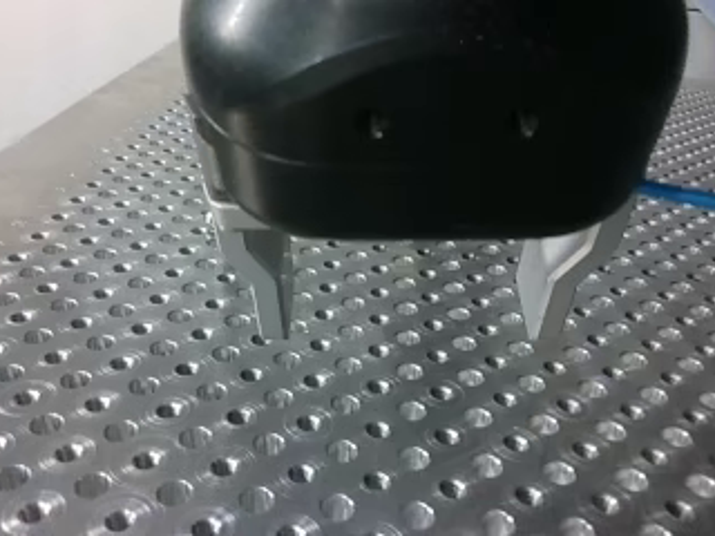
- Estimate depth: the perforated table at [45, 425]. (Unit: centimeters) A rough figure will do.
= 19
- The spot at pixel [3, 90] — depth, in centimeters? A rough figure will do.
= 114
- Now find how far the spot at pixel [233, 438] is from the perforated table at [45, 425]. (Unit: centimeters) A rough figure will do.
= 5
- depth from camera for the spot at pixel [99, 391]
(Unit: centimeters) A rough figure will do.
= 20
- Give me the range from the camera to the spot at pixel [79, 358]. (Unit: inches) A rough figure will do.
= 8
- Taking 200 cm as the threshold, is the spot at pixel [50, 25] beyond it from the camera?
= Nope
